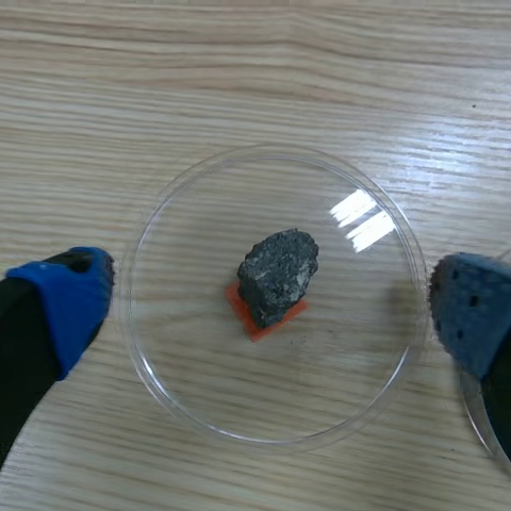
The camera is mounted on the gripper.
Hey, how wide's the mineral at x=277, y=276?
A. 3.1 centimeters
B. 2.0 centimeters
B
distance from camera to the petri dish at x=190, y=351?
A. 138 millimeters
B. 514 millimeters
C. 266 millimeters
A
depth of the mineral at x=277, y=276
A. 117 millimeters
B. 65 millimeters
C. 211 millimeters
A
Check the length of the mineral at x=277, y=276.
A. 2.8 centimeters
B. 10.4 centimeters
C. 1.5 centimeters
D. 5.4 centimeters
A
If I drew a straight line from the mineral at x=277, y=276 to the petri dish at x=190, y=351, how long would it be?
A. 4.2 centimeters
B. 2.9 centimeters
A
